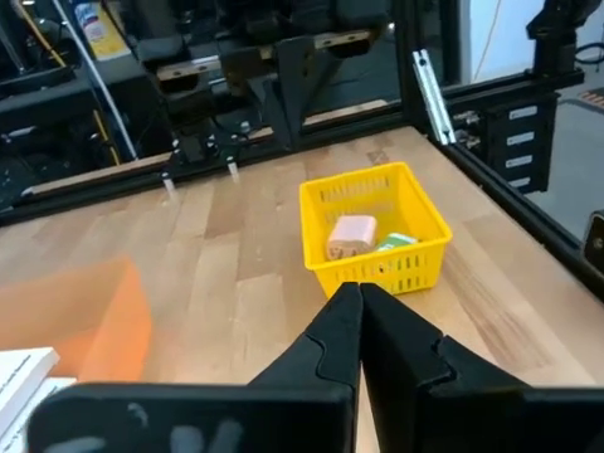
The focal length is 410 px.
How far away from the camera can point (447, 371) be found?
60mm

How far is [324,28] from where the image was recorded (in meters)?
0.314

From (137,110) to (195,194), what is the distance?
447mm

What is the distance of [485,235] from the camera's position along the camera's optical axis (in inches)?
15.17

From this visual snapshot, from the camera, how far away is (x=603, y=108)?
2.583m

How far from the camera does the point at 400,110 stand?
2.235ft

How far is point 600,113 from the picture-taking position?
2.519m

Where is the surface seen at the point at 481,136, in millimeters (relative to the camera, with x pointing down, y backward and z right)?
(-153, -682, 306)

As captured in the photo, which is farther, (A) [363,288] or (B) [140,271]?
(B) [140,271]

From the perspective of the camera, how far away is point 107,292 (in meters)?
0.382

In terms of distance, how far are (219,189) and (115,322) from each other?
34.3cm

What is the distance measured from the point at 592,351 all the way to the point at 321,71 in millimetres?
281

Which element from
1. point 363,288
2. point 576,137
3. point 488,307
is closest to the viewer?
point 363,288

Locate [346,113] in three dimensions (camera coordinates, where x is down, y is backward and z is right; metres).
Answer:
(-0.212, -0.768, 0.085)

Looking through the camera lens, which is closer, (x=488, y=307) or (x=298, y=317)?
(x=488, y=307)

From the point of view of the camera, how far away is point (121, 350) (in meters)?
0.309

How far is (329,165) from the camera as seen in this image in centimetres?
60.8

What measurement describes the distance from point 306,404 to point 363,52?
1.158 ft

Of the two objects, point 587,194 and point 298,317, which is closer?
point 298,317

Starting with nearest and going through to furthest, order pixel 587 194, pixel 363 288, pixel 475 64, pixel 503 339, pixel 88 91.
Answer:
pixel 363 288 < pixel 503 339 < pixel 88 91 < pixel 587 194 < pixel 475 64

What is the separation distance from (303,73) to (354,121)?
1.299ft

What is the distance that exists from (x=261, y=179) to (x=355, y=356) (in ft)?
1.846

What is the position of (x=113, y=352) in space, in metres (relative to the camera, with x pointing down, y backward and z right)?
(0.091, -0.294, -0.135)
